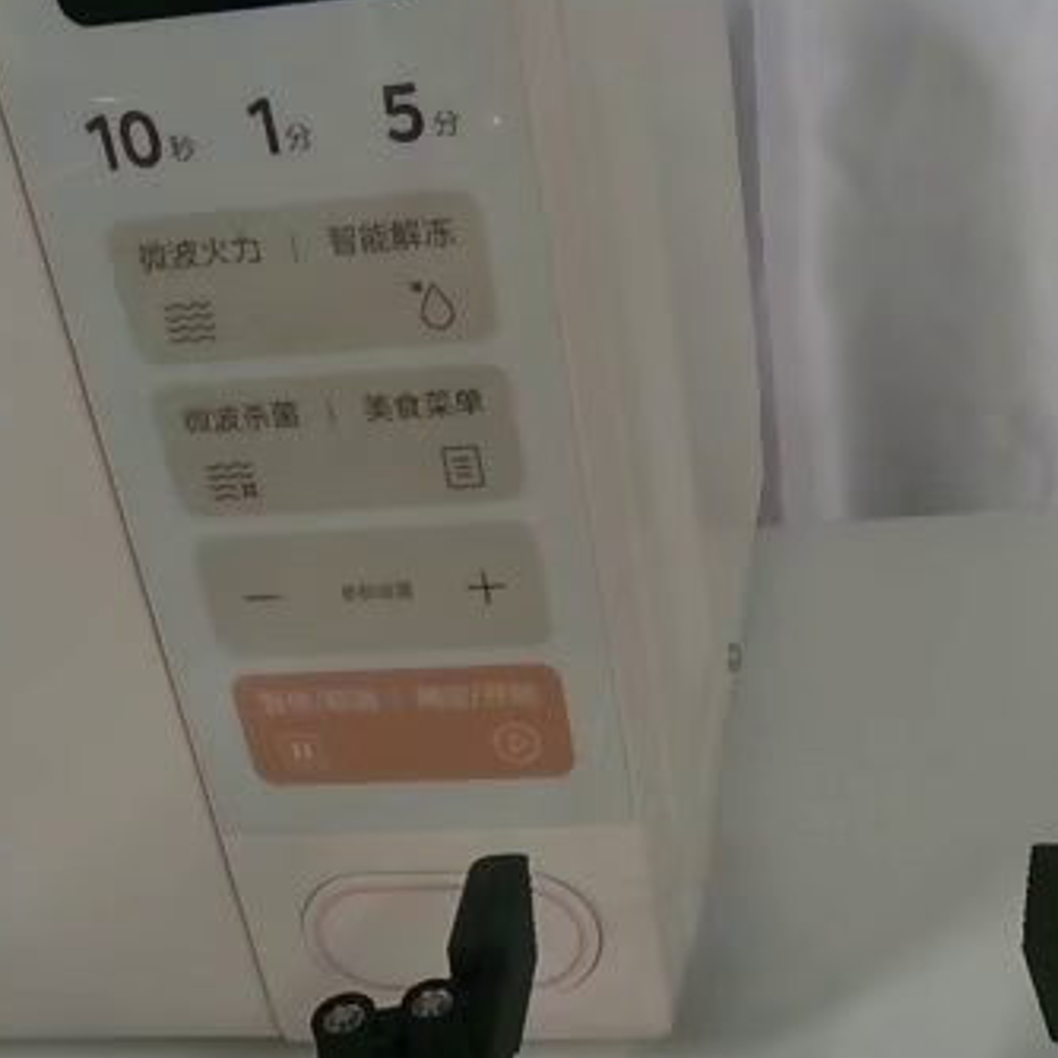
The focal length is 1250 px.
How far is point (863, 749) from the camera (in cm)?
35.1
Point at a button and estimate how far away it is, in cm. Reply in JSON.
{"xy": [388, 590], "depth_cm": 20.7}
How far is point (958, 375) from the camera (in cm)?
54.6
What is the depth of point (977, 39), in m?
0.492
